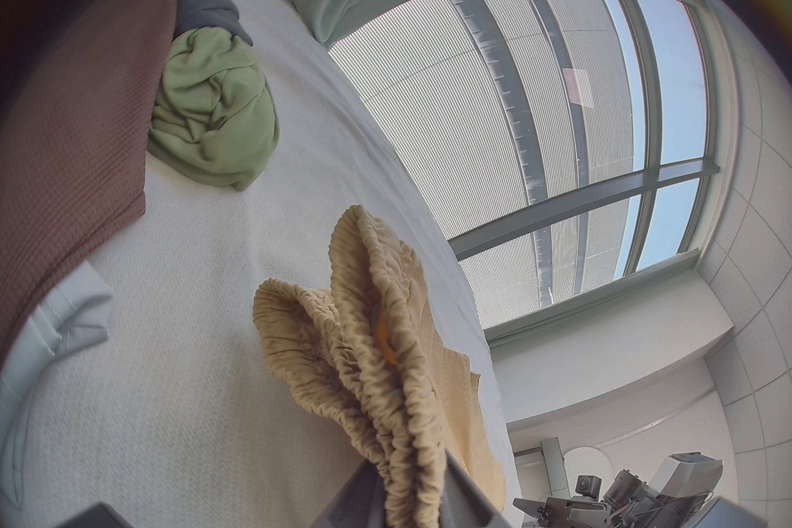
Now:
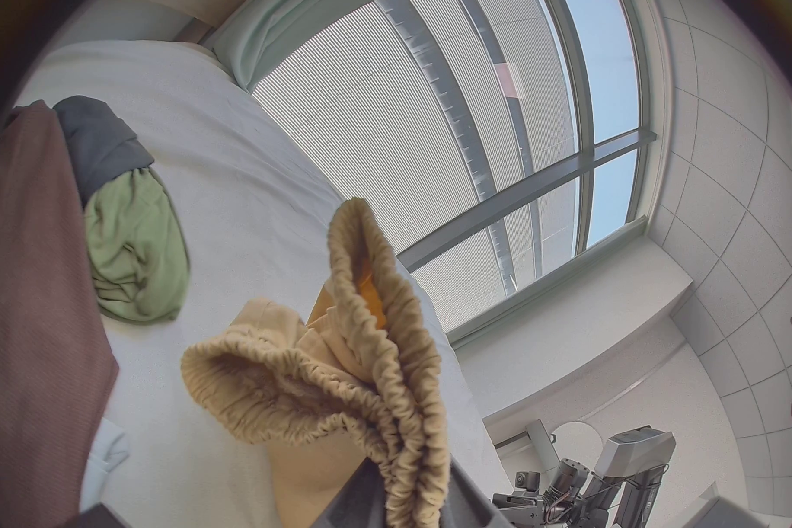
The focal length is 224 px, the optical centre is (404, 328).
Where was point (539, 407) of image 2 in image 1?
[559, 425]
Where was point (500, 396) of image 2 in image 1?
[523, 405]
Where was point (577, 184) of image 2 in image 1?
[635, 202]
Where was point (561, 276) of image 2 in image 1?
[607, 294]
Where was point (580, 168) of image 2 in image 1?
[642, 186]
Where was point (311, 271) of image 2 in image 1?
[385, 216]
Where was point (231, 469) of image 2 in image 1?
[271, 406]
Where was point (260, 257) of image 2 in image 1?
[341, 179]
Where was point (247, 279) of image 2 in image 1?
[327, 192]
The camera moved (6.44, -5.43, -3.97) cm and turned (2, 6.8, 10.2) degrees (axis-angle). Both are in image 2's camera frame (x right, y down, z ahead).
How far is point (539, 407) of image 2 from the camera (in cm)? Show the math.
Match in image 1: (559, 425)
Lens distortion: too large to triangulate
Depth by eye ~ 222.8 cm
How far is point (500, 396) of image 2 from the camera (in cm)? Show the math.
Match in image 1: (523, 405)
Lens distortion: too large to triangulate
Depth by eye ~ 189.9 cm
